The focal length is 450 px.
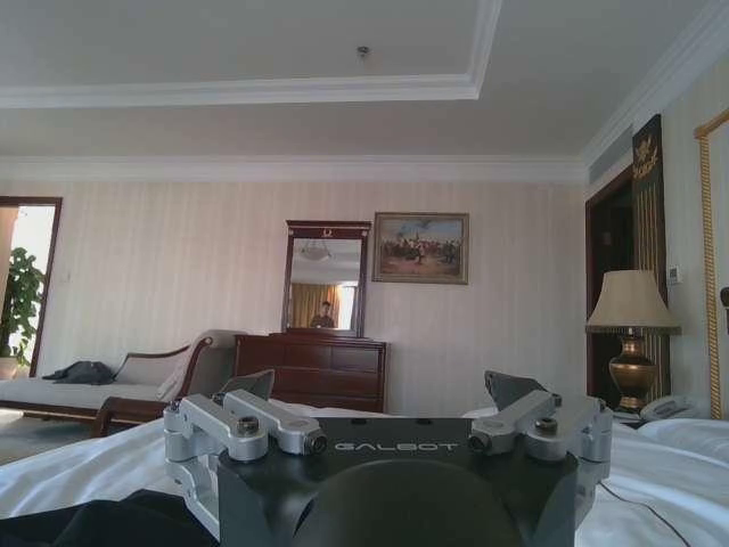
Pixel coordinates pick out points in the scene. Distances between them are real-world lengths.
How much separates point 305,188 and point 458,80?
1.624m

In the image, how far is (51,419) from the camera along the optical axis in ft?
12.575

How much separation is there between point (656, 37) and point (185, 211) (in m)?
3.623

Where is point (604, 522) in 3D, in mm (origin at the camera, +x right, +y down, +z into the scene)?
(321, 322, 578)

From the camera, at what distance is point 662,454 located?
93.6 centimetres

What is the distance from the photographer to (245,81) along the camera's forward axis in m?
2.991

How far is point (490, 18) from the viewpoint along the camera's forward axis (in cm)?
219.6

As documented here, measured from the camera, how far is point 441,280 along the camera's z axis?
364.4 cm

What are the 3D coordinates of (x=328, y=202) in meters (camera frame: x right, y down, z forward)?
(-0.263, -0.644, 3.878)

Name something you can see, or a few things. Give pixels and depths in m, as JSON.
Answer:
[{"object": "shirt", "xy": [91, 522], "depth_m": 0.549}]

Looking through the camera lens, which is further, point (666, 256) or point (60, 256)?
point (60, 256)

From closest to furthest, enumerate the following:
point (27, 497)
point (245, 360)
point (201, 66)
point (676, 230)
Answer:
1. point (27, 497)
2. point (676, 230)
3. point (201, 66)
4. point (245, 360)

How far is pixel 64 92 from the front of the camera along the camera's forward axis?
3.190 metres

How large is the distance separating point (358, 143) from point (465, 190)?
3.191 feet

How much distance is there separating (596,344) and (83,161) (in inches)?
186.56

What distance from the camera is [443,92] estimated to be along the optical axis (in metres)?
2.856

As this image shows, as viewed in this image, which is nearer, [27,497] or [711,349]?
[27,497]

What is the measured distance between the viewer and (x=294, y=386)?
322.8 cm
